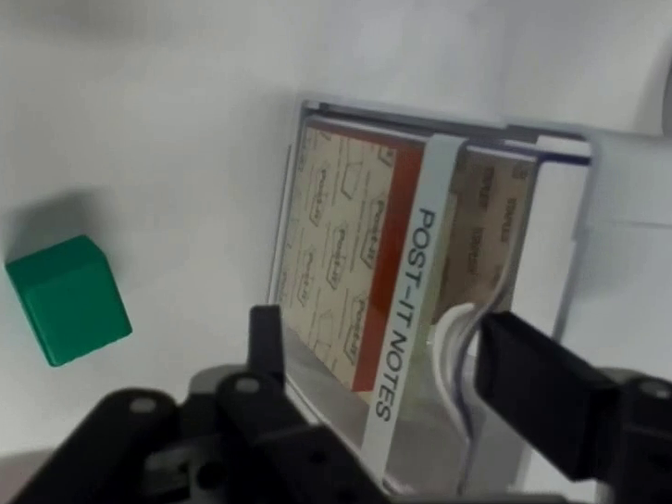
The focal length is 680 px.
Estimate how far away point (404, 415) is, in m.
0.20
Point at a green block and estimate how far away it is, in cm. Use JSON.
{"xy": [61, 277], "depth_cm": 21.9}
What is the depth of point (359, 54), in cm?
27.7
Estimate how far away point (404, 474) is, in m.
0.20
